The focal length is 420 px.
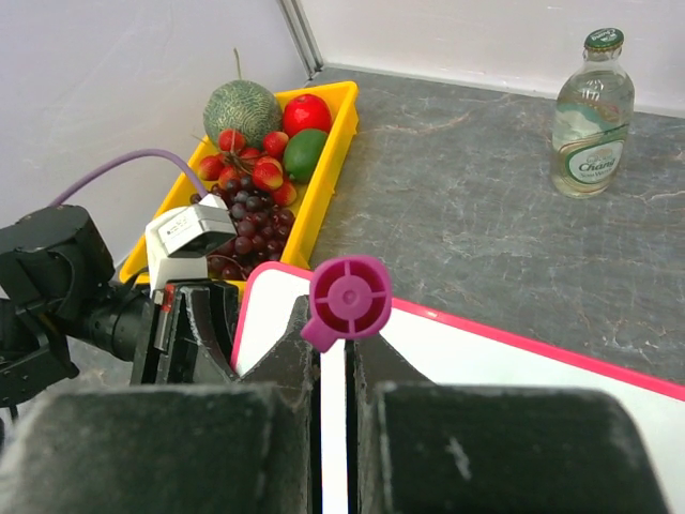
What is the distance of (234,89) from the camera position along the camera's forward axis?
60.7 cm

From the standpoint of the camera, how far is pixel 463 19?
59.3cm

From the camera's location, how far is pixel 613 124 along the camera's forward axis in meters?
0.378

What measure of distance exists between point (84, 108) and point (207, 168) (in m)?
0.212

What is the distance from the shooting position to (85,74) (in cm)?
59.3

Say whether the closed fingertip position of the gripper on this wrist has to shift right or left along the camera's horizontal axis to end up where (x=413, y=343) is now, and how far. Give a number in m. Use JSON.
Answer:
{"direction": "right", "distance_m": 0.045}

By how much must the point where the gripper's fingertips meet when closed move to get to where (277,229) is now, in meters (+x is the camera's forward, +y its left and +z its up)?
(0.369, 0.075, 0.053)

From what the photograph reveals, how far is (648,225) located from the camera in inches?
16.23

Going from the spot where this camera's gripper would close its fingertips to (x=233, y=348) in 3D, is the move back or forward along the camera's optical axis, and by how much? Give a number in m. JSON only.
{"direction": "forward", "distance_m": 0.164}

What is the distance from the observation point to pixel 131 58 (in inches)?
24.70

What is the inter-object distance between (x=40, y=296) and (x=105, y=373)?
272 mm

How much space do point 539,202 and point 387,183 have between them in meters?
0.191

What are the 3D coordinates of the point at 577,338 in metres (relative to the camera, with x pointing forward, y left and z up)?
(0.371, -0.212, -0.073)

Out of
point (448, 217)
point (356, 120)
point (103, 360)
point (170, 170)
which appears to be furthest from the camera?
point (170, 170)

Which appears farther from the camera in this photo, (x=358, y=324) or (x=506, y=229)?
(x=506, y=229)

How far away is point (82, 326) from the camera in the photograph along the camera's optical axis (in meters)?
0.328

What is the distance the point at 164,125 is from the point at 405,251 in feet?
1.572

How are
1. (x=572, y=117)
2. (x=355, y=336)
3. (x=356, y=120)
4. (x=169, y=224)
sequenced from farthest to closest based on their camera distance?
1. (x=356, y=120)
2. (x=572, y=117)
3. (x=169, y=224)
4. (x=355, y=336)

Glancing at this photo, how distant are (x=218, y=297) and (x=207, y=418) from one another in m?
0.307

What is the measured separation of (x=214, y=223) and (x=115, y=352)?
132mm

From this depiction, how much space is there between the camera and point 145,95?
66.2cm

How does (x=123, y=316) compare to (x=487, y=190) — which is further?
(x=487, y=190)

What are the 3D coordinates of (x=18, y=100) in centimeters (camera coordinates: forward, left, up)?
(55.1, 42.8, 21.0)

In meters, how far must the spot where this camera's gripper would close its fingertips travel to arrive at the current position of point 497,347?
0.113

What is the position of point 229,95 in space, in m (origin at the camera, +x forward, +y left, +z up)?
(0.602, 0.160, 0.234)

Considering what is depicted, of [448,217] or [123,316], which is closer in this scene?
[123,316]

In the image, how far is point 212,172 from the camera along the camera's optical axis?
0.589 m
